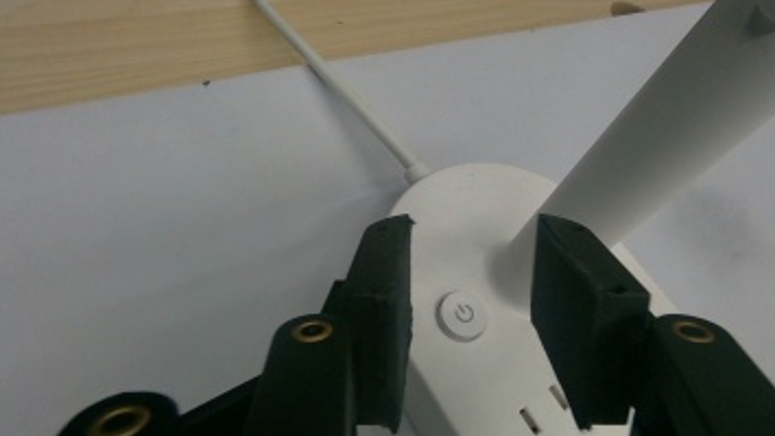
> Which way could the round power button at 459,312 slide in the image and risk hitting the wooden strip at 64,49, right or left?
left
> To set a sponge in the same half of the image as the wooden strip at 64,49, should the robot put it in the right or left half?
left
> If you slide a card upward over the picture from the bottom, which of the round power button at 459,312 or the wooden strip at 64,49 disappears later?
the wooden strip
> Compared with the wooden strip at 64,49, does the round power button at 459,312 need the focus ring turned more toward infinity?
no
